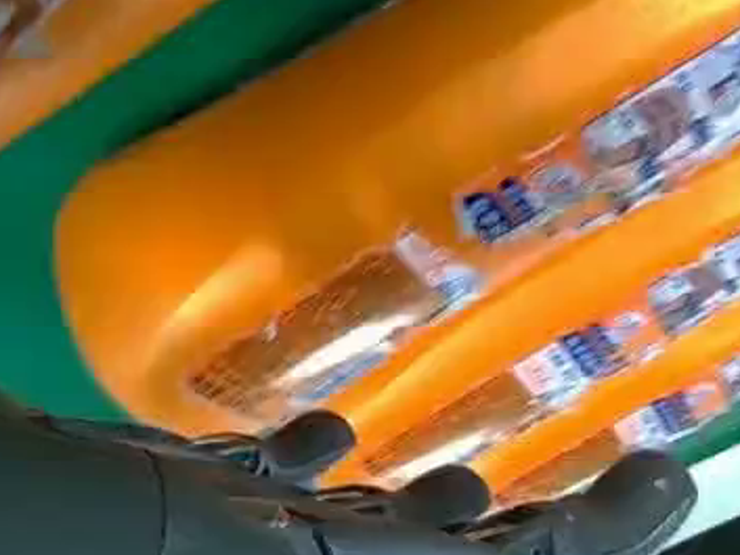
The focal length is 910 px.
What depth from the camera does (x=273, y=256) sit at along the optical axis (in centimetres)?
19.0

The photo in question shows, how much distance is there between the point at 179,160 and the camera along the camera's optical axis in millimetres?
195

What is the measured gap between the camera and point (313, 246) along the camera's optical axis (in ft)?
0.620

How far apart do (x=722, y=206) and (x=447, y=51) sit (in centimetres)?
9.9

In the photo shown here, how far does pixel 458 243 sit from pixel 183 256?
57 millimetres

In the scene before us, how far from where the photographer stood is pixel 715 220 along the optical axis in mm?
235

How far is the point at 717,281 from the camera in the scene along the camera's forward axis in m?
0.248

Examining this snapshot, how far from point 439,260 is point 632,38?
6.0 cm

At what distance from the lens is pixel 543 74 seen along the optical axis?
0.174m

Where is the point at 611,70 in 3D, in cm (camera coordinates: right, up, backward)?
(4.7, 4.0, -17.2)

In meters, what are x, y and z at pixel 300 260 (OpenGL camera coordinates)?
(-0.014, 0.004, -0.191)

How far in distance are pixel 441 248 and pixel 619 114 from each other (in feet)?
0.151

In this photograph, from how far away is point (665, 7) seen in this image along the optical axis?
167mm

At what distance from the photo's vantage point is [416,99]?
17.9cm

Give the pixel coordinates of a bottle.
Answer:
[567,114]
